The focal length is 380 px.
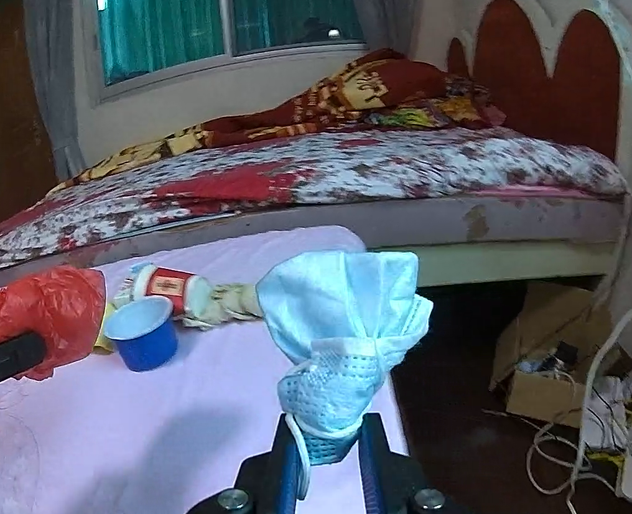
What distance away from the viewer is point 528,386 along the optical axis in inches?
28.12

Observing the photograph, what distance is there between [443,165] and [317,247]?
0.336m

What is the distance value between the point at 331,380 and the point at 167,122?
7.421 feet

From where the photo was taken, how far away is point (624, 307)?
77.4 cm

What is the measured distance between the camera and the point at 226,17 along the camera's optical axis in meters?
1.854

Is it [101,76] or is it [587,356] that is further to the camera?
[101,76]

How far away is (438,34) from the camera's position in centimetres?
182.5

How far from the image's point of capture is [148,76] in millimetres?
1943

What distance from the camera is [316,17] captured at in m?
1.915

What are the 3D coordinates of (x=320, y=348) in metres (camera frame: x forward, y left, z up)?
(0.110, -0.001, -0.027)

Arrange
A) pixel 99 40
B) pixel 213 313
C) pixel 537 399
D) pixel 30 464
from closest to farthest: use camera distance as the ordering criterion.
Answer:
1. pixel 30 464
2. pixel 213 313
3. pixel 537 399
4. pixel 99 40

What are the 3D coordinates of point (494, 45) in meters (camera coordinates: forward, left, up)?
(1.276, -0.705, 0.907)

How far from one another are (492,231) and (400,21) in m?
1.638

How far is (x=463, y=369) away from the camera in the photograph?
2.987ft

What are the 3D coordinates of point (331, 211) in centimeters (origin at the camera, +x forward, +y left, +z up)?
(71.8, -2.9, 8.7)

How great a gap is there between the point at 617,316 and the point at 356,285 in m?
1.070

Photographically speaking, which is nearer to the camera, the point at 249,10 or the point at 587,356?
the point at 587,356

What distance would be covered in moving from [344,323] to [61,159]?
248.0 cm

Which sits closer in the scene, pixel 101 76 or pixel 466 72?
pixel 466 72

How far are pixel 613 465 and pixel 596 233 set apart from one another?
0.544 m

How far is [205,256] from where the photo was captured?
0.636m

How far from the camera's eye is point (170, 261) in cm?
64.4

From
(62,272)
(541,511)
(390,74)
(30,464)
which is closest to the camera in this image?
(62,272)
